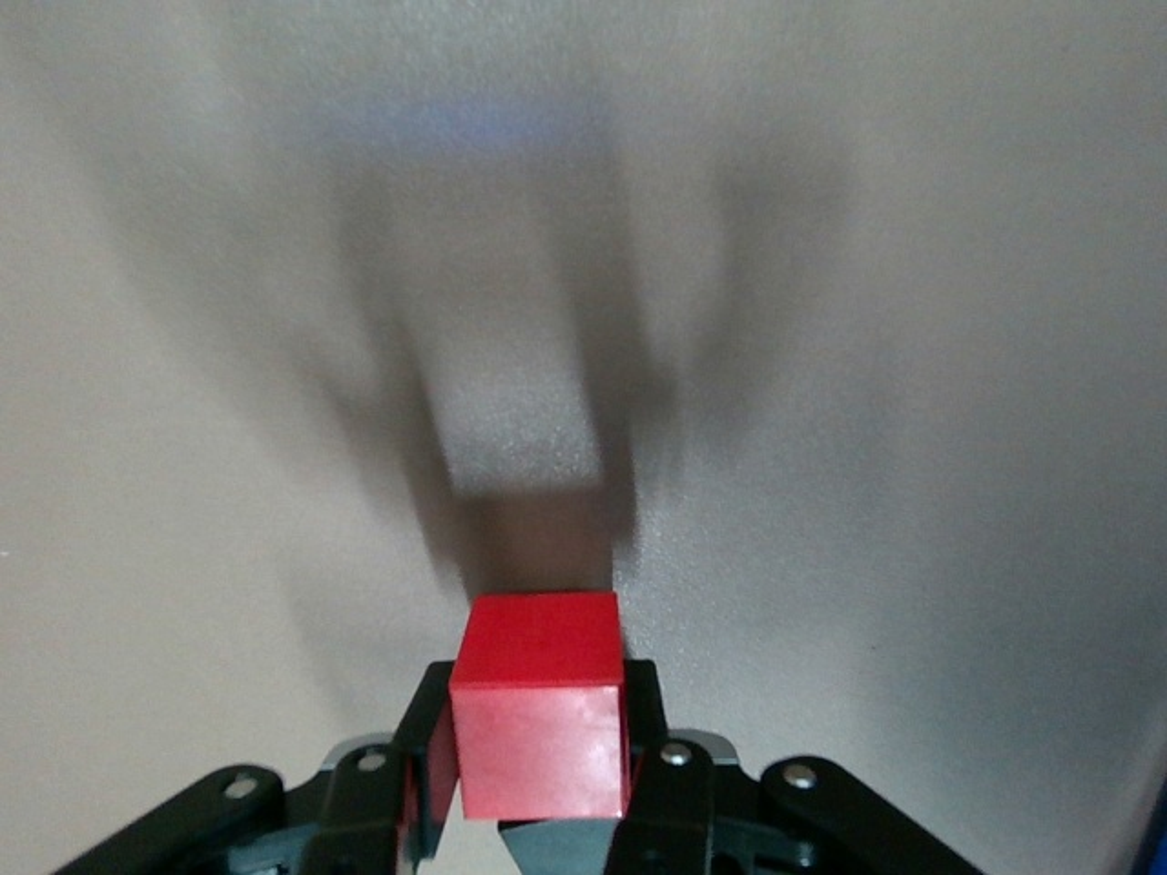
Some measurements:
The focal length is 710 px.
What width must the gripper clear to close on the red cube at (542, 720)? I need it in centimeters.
approx. 3.4 centimeters
